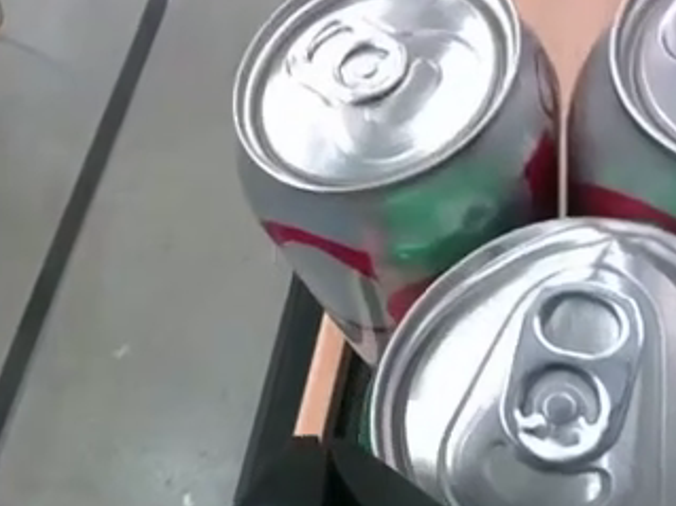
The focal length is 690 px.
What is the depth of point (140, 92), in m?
1.766
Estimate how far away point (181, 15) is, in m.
1.806
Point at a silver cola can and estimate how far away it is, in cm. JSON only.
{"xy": [395, 106], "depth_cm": 12.2}
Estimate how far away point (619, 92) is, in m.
0.104
